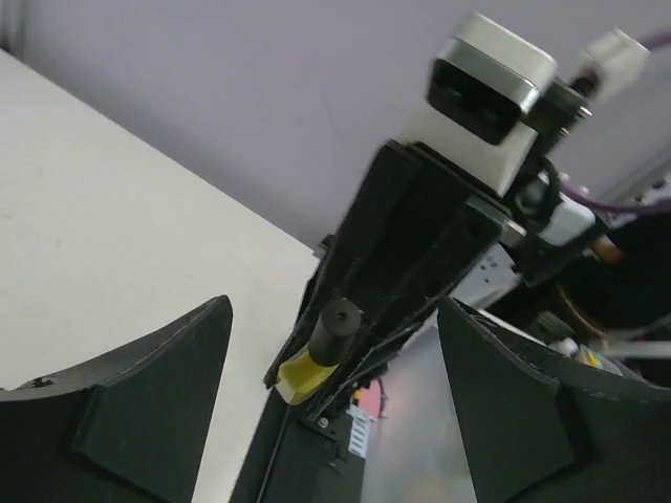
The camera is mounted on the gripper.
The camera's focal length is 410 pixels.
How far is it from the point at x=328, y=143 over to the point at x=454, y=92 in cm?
59 centimetres.
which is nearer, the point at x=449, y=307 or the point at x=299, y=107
The point at x=449, y=307.
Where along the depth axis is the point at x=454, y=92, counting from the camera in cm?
17 centimetres.
